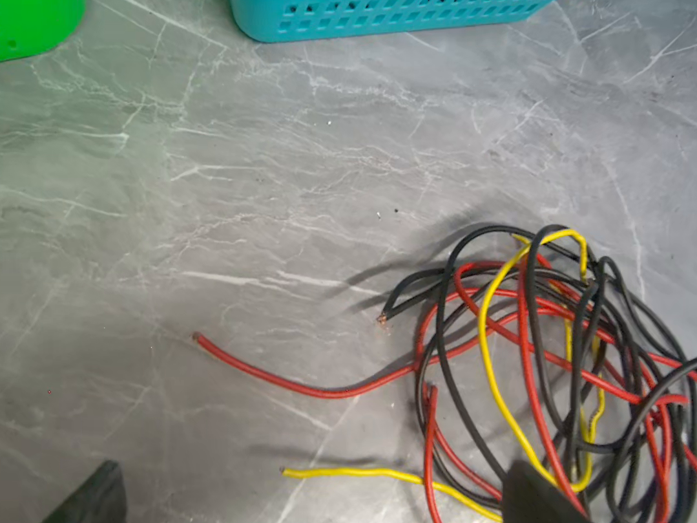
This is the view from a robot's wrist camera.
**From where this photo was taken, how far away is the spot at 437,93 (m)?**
0.248 meters

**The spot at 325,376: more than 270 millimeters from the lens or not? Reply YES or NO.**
NO

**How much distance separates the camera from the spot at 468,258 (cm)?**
22.5 centimeters

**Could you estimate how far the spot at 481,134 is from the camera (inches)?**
9.8 inches

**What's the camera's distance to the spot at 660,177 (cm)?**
28.5 centimeters

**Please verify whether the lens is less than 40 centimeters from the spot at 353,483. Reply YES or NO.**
YES

